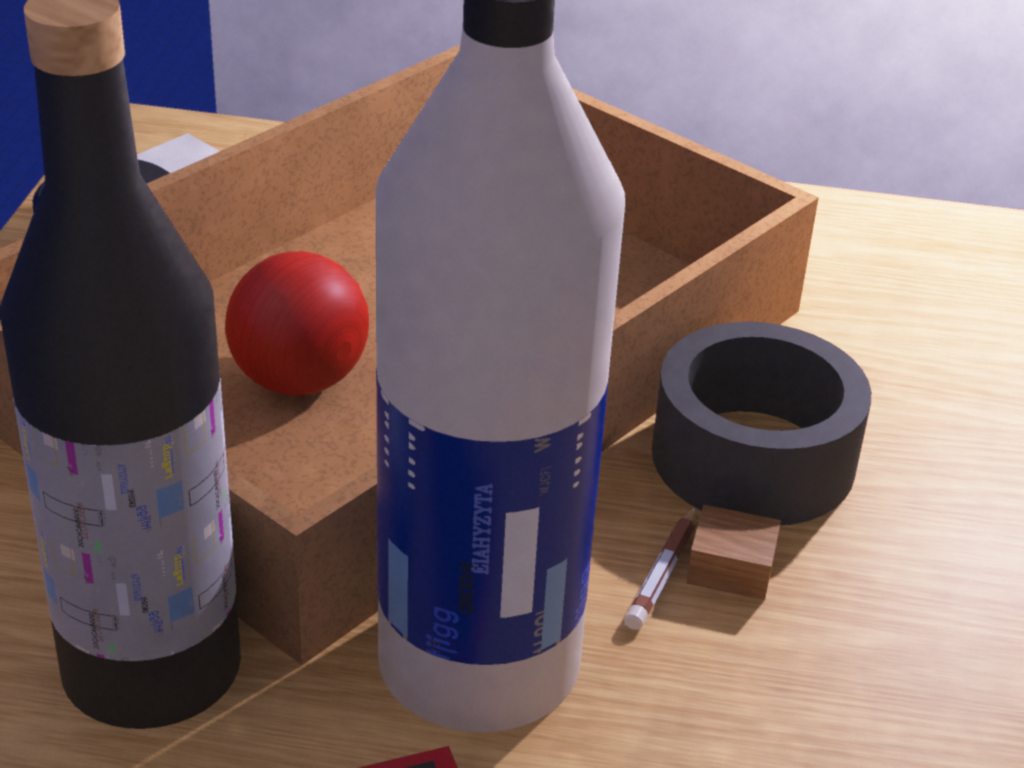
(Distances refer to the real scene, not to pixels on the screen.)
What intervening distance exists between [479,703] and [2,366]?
0.29m

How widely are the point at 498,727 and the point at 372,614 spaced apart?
86 mm

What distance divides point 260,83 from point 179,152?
1.137 feet

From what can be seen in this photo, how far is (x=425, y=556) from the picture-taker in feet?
2.14

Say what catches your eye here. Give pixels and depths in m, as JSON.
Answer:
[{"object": "bottle", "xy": [492, 378], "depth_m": 0.592}, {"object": "pencil", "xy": [660, 572], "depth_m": 0.771}]

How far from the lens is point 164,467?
0.62 m

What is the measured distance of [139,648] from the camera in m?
0.67

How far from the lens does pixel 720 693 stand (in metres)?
0.72

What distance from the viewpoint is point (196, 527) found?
0.65 m

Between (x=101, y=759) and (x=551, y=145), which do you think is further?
(x=101, y=759)

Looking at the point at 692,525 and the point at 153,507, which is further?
the point at 692,525

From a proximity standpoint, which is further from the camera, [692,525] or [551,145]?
[692,525]

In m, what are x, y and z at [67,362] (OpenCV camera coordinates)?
(-0.153, -0.007, 0.584)

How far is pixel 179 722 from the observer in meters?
0.70

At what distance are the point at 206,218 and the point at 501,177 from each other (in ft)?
1.33

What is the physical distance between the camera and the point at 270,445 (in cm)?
84.0

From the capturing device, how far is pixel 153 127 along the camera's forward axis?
43.21 inches

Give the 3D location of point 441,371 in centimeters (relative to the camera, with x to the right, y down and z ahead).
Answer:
(-2.5, -0.4, 59.5)
